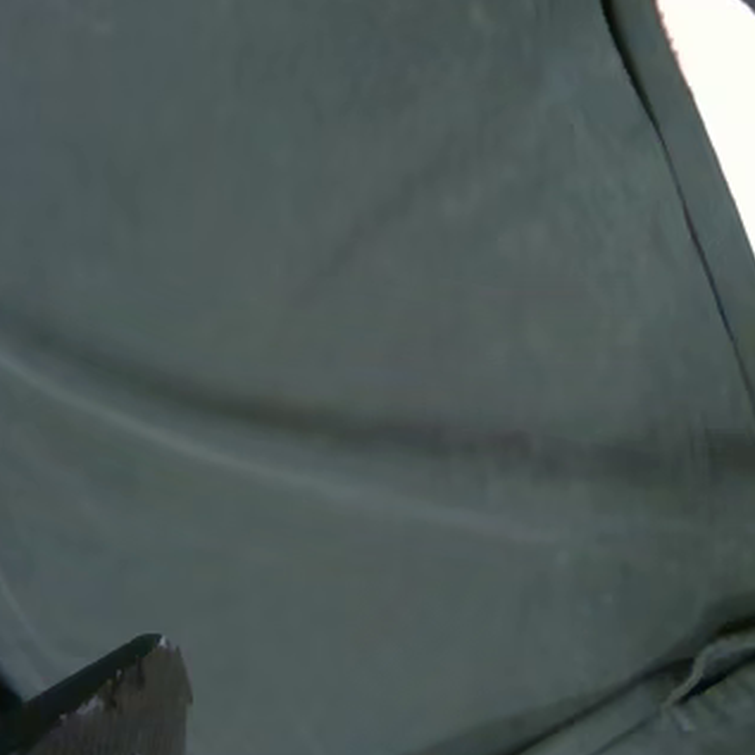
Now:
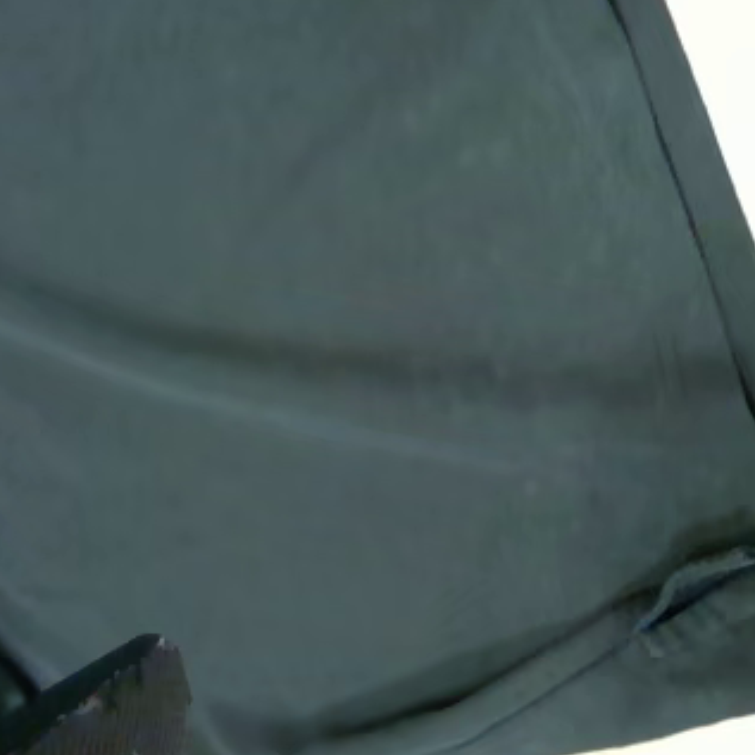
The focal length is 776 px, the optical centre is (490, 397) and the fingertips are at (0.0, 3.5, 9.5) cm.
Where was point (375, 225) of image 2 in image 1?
[414, 304]
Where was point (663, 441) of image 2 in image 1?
[693, 517]
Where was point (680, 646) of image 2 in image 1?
[712, 720]
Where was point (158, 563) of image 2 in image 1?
[196, 623]
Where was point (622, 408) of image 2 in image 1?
[654, 485]
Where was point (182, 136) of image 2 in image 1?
[230, 216]
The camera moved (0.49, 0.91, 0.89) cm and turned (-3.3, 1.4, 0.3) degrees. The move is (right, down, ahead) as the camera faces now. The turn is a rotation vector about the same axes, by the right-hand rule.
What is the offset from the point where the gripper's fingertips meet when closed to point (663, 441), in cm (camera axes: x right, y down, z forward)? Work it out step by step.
Same point in image 1: (693, 517)
Lens distortion: small
With the camera's turn undone = (693, 517) rotated by (3.3, -1.4, -0.3) degrees = (672, 470)
Disparity in y = 470 - 441 = 29 px
Pixels from centre = 470 - 397 = 73 px
Depth = (focal length × move down - pixels from centre × move ahead) / disparity = (776 × 0.91 - 73 × 0.89) / 29 = (706.16 - 64.97) / 29 = 641.19 / 29 = 22.1 cm
Right of the camera = (x - centre x) × depth / focal length = (663 - 490) × 22.1 / 776 = 4.9 cm
Down from the camera = (y - centre y) × depth / focal length = (441 - 397) × 22.1 / 776 = 1.3 cm
Offset = (right, down, depth) - fingertips = (4.9, 1.3, 22.1) - (0.0, 3.5, 9.5) = (4.9, -2.2, 12.6) cm
Between the fingers? no
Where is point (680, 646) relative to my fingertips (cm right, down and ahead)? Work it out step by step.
Same point in image 1: (712, 720)
Lens distortion: small
With the camera's turn undone = (712, 720) rotated by (3.3, -1.4, -0.3) degrees = (689, 666)
Disparity in y = 666 - 646 = 20 px
Pixels from centre = 666 - 397 = 269 px
Depth = (focal length × move down - pixels from centre × move ahead) / disparity = (776 × 0.91 - 269 × 0.89) / 20 = (706.16 - 239.41) / 20 = 466.75 / 20 = 23.3 cm
Right of the camera = (x - centre x) × depth / focal length = (680 - 490) × 23.3 / 776 = 5.7 cm
Down from the camera = (y - centre y) × depth / focal length = (646 - 397) × 23.3 / 776 = 7.5 cm
Offset = (right, down, depth) - fingertips = (5.7, 7.5, 23.3) - (0.0, 3.5, 9.5) = (5.7, 4.0, 13.8) cm
Between the fingers? no
